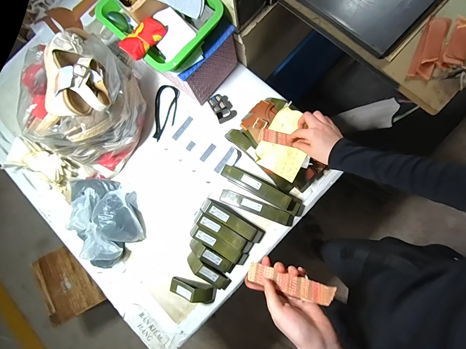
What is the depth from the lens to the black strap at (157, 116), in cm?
70.5
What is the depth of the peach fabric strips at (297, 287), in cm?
39.4
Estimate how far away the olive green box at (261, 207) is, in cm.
63.3
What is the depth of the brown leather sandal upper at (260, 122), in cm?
60.8
